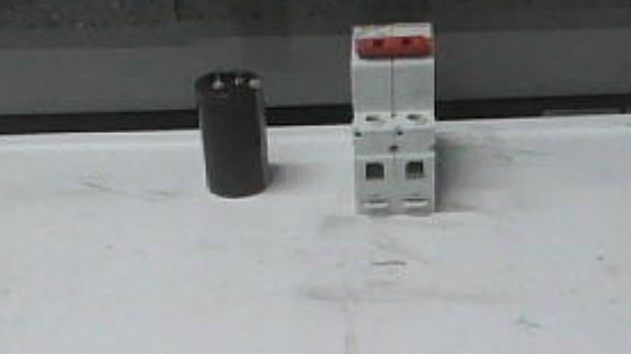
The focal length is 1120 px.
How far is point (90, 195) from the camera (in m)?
0.528
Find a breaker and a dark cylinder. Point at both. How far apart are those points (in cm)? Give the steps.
Breaker: pixel (394, 122), depth ≈ 47.3 cm
Dark cylinder: pixel (229, 131), depth ≈ 50.2 cm
Offset across the image ≈ 7.2 cm
Depth offset = 50.2 - 47.3 = 2.9 cm
Straight-line distance = √(offset across the image² + depth offset²) = √(7.2² + 2.9²) = 7.8 cm
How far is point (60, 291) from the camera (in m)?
0.460
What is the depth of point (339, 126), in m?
0.575
